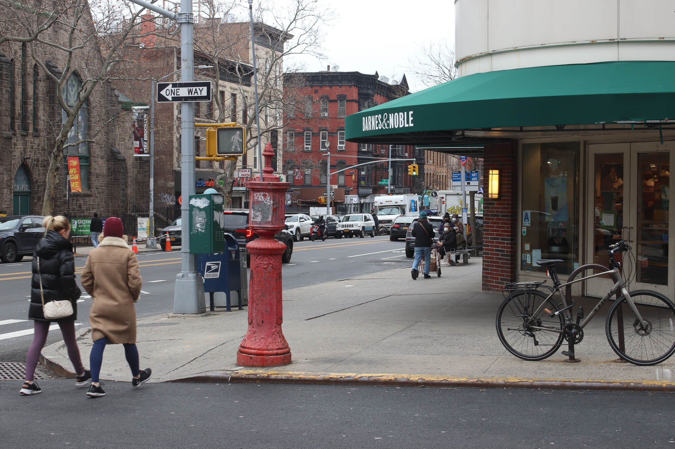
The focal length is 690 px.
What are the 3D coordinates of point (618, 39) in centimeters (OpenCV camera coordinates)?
(406, -267, 996)

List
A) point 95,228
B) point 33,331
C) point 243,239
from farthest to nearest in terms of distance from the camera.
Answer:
point 95,228 > point 243,239 > point 33,331

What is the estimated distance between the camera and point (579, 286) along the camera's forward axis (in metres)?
11.6

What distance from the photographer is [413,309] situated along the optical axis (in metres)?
11.9

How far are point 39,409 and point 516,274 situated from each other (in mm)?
8951

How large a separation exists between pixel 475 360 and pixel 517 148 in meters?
6.05

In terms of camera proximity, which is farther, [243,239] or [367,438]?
[243,239]

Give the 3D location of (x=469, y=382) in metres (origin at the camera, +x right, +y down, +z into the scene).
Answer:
(1.30, 1.56, 6.80)

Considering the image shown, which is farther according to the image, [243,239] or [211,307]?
[243,239]

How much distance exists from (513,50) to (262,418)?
297 inches

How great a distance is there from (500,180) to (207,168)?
40864mm

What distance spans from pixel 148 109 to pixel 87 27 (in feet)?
40.3

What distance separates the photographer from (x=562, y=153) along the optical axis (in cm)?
1205

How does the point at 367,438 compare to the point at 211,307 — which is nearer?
the point at 367,438

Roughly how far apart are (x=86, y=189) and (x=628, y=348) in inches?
1465

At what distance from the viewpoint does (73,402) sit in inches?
257

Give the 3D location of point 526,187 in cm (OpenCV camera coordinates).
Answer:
(345, -68, 1261)

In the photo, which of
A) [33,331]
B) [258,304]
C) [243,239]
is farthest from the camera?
[243,239]

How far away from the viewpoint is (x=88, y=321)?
12281 millimetres

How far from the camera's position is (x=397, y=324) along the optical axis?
408 inches

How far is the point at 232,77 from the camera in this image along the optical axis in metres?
53.3

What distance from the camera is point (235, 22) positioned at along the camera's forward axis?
128 ft

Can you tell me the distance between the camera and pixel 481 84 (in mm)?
10250
